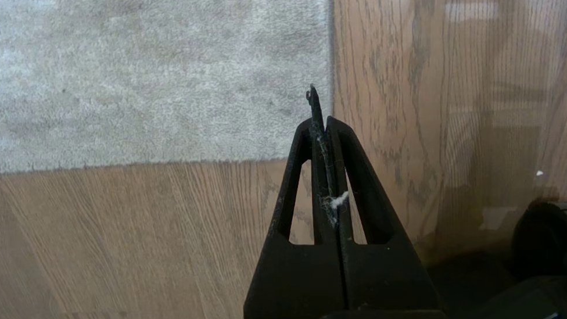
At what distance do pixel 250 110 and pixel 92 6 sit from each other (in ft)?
0.70

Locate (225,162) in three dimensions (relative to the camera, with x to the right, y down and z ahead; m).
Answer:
(-0.078, 0.004, 0.505)

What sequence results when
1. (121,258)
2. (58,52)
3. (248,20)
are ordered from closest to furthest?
(248,20) < (58,52) < (121,258)

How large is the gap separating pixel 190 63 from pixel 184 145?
0.351 ft

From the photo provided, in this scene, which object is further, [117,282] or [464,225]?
[117,282]

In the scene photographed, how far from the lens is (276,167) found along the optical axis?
51.2 centimetres

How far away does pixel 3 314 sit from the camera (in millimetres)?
676

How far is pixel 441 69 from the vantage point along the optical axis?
442 millimetres

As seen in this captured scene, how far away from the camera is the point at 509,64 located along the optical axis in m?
0.43

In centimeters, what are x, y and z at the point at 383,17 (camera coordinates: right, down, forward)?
(11.4, -16.2, 41.9)

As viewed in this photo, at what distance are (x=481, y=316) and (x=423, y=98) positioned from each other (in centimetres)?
25.0

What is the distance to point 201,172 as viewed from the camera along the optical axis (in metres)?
0.52

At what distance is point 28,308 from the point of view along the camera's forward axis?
2.182 feet

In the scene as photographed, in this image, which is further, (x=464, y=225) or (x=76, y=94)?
(x=464, y=225)

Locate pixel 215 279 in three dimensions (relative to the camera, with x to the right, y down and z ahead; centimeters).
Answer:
(-10.9, 19.4, 60.9)

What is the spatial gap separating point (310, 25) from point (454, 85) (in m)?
0.19

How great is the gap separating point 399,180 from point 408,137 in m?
0.07

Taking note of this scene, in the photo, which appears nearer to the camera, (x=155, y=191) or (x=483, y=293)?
(x=483, y=293)

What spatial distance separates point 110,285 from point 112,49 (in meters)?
0.40

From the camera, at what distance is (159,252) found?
590mm

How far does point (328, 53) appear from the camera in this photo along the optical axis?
0.43 metres

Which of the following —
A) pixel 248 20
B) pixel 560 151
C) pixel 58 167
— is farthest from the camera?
pixel 58 167

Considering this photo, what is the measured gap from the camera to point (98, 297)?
641mm
